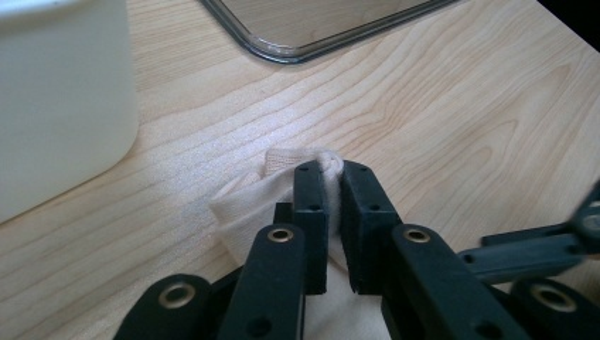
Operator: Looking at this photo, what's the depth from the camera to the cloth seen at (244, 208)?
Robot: approx. 11.0 cm
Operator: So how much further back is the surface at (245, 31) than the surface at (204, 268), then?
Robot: approx. 6.1 cm
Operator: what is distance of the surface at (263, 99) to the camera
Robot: approx. 16.2 cm
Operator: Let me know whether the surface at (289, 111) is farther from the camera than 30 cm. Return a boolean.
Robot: false
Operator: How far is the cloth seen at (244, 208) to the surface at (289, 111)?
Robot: approx. 7.2 cm
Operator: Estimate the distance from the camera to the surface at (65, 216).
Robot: approx. 10.9 cm
